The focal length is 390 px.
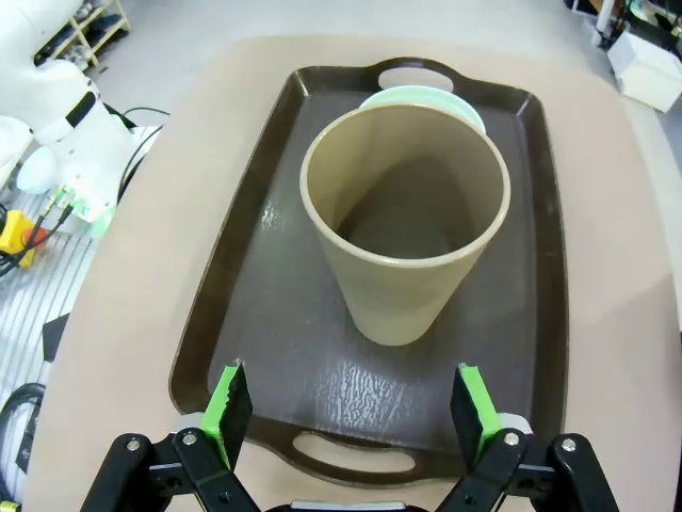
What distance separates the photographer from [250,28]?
82.52 inches

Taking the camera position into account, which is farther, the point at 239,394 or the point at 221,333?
the point at 221,333

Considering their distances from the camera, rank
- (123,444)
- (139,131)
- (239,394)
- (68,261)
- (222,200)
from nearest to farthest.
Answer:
(123,444) < (239,394) < (222,200) < (68,261) < (139,131)

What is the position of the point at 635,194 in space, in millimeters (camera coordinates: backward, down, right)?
(-334, -76, 315)

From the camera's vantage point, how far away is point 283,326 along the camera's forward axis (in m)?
0.299

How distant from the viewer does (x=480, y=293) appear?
298 mm

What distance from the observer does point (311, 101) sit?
417 millimetres

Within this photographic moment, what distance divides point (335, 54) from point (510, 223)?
1.063 ft

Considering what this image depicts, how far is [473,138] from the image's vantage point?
0.164 metres

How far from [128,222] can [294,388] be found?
0.832 ft

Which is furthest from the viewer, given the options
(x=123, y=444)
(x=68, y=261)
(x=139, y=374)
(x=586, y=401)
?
(x=68, y=261)

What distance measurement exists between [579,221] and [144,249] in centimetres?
42.6

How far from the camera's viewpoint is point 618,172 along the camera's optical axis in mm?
348

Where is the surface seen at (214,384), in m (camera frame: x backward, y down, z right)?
(-0.281, 0.093, -0.102)

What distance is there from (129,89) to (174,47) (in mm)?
440

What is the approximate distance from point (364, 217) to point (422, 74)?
256 mm

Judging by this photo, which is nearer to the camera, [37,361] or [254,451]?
[254,451]

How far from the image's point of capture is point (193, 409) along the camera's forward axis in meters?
0.257

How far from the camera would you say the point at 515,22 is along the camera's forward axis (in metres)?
1.969

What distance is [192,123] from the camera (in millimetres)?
427

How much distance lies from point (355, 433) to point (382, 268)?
0.548 ft

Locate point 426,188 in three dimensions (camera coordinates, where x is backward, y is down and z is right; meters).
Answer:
(-0.224, -0.046, 0.048)

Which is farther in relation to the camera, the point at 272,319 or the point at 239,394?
the point at 272,319
